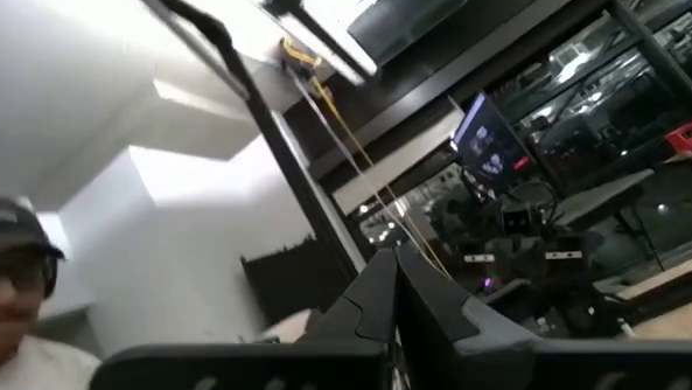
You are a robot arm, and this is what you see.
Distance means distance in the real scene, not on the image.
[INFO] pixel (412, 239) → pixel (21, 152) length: 3.2 m
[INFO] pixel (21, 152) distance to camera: 2.8 m
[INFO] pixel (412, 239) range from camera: 3.7 m
